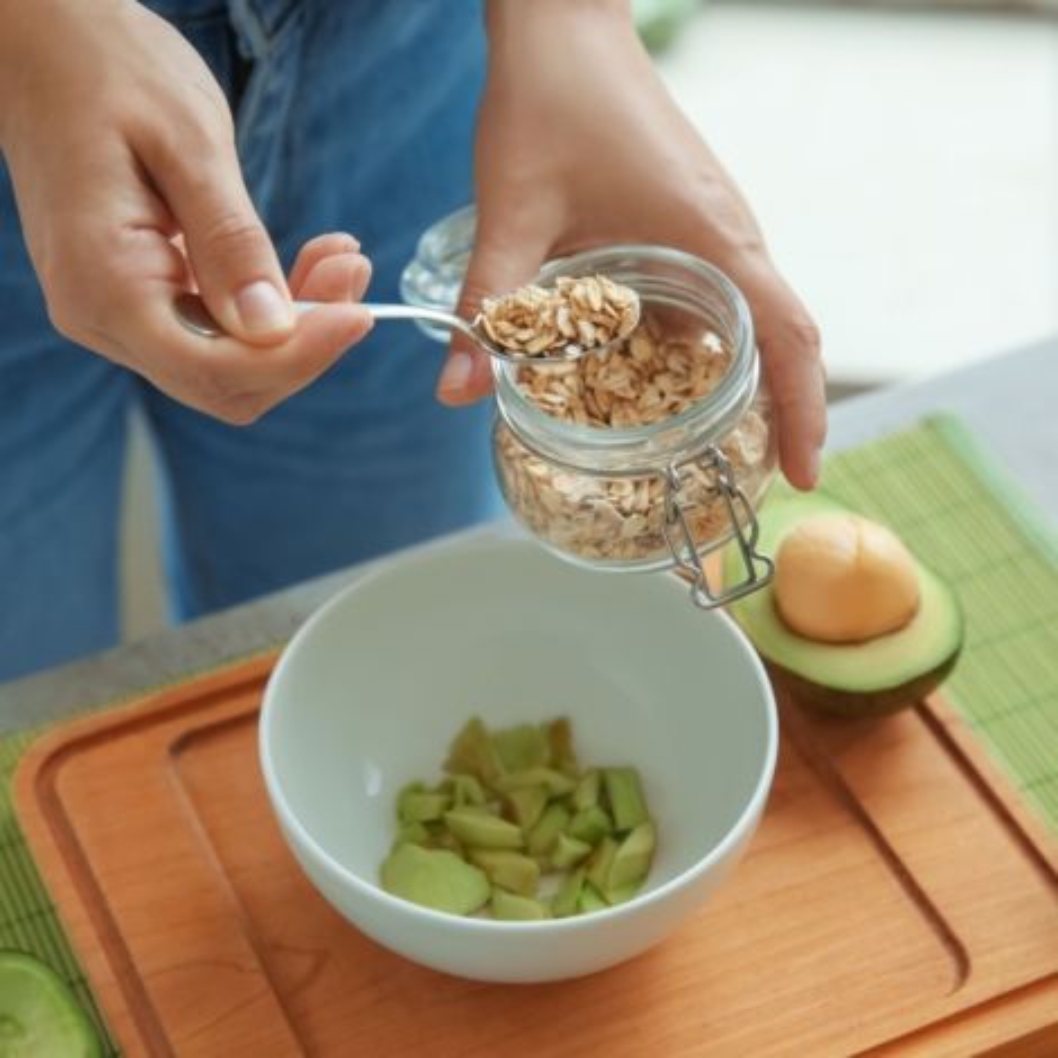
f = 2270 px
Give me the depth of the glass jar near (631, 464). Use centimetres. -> Approximately 61.8 cm
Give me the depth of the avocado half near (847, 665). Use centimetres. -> Approximately 69.7 cm
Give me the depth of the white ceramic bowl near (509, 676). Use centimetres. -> Approximately 72.5 cm
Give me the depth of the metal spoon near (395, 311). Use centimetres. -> Approximately 61.6 cm
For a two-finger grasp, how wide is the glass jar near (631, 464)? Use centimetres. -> Approximately 8.2 cm
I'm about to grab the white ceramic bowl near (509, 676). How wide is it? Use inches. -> Approximately 6.2 in
